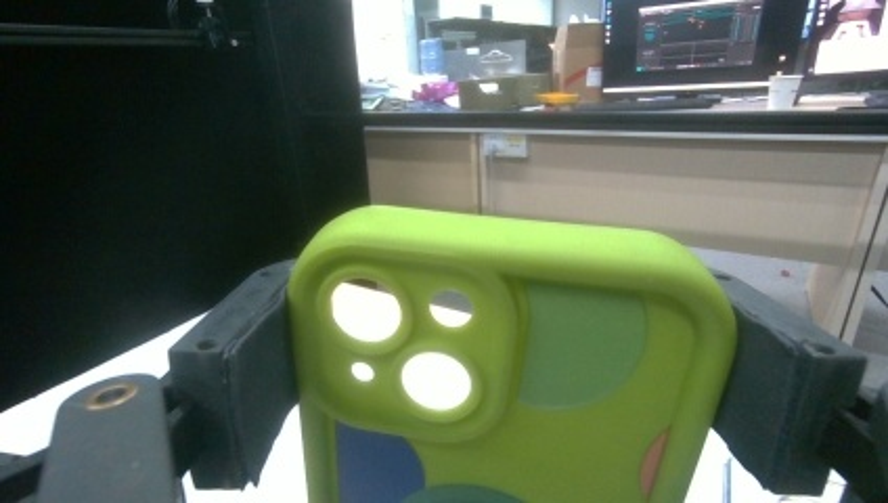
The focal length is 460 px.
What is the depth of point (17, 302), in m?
0.93
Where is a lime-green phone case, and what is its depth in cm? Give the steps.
Position in the image: (535, 397)
Edge pixels: (296, 355), (731, 355)
Apparent size = 731 − 296 = 435 px
True size ≈ 7.7 cm
Depth = focal length × true size / apparent size = 460 × 7.7 / 435 = 8.1 cm
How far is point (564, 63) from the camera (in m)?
1.74
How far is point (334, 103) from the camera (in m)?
1.39
